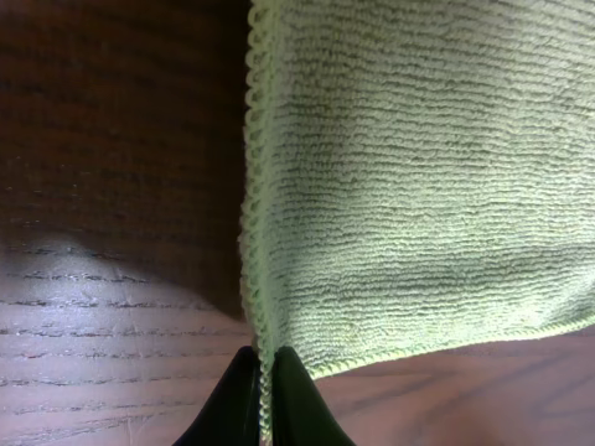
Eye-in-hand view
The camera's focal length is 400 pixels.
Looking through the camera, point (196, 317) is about 0.10m away.
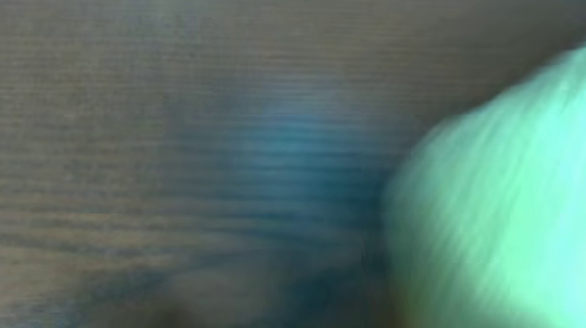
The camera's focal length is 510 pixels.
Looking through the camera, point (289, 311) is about 0.19m away.
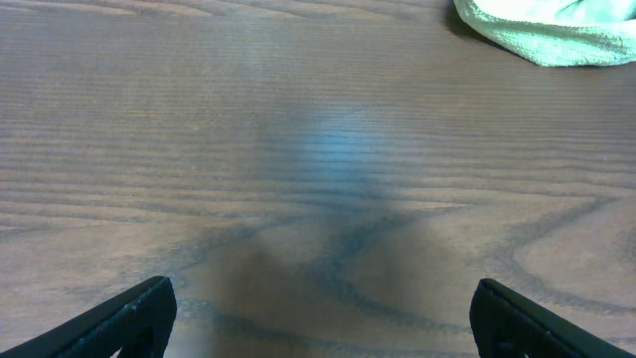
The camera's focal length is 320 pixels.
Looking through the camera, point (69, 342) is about 0.06m away.
